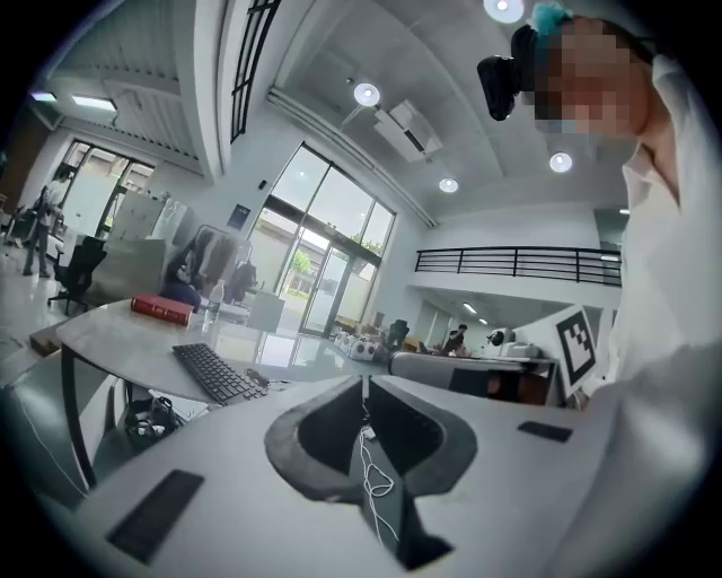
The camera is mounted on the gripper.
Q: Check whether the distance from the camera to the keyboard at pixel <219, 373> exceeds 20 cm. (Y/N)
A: Y
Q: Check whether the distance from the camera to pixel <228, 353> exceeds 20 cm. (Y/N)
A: Y
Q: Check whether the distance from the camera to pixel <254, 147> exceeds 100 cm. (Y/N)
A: Y
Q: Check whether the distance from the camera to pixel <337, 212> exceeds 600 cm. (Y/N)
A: N
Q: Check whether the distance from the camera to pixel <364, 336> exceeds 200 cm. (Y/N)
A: Y
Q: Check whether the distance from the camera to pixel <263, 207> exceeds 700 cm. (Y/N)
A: N
